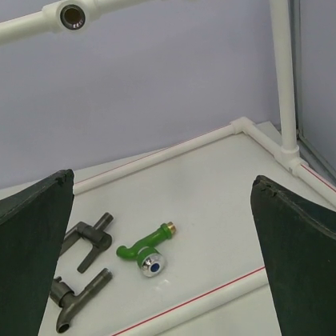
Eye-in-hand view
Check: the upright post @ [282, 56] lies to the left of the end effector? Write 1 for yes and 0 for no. 0
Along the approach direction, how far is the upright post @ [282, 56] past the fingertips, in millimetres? 333 mm
